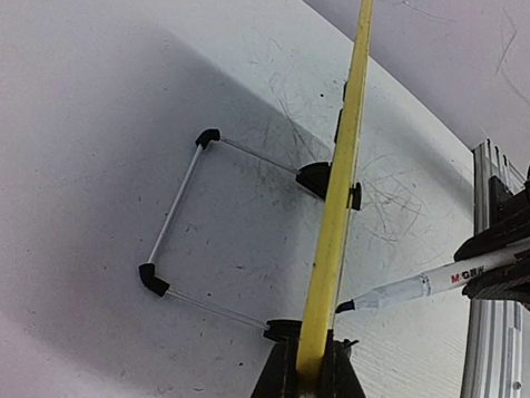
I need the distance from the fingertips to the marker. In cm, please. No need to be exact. Approx. 7 cm
